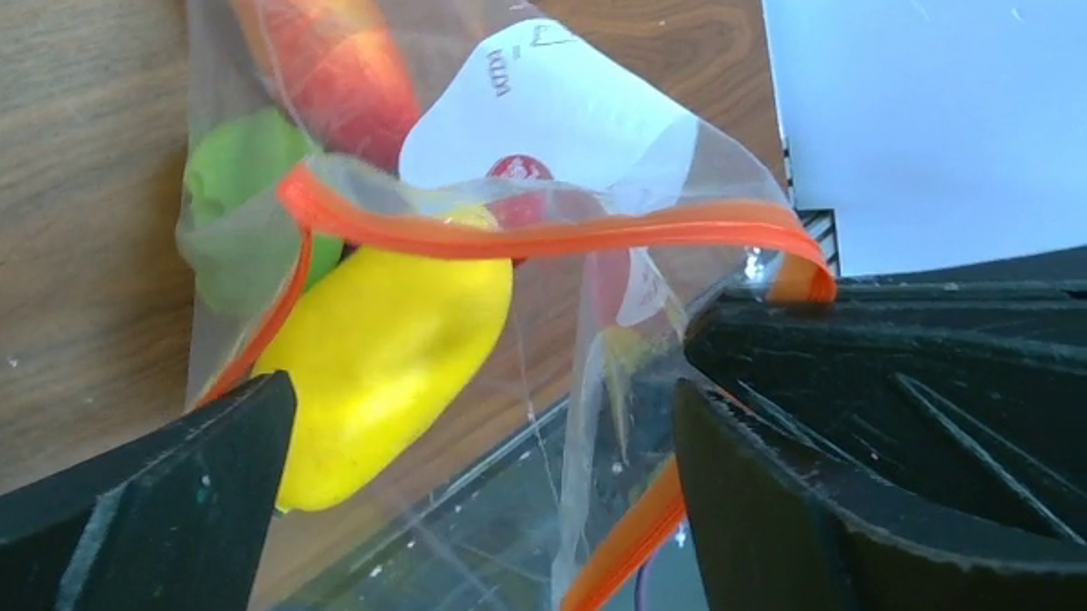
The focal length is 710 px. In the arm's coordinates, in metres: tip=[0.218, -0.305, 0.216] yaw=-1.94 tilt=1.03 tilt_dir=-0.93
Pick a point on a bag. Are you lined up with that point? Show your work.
Bag: pixel (412, 517)
Going straight down, the gripper lands at: (177, 320)
Gap right in the image ~ 0.121 m
Gap up in the image ~ -0.116 m
Image right, in the arm's axes = (cos(yaw), sin(yaw)) = (cos(-1.94), sin(-1.94)) = (-0.361, -0.933)
Image up, in the arm's axes = (-sin(yaw), cos(yaw)) = (0.933, -0.361)
Move = gap right * image right + gap up * image up = 0.121 * (-0.361, -0.933) + (-0.116) * (0.933, -0.361) = (-0.152, -0.071) m
Goal = tip + move = (0.218, -0.305) + (-0.152, -0.071) = (0.066, -0.376) m
Distance to move = sqrt((-0.152)**2 + (-0.071)**2) = 0.168 m
Lined up (within 0.02 m)? 0.168 >= 0.02, so no
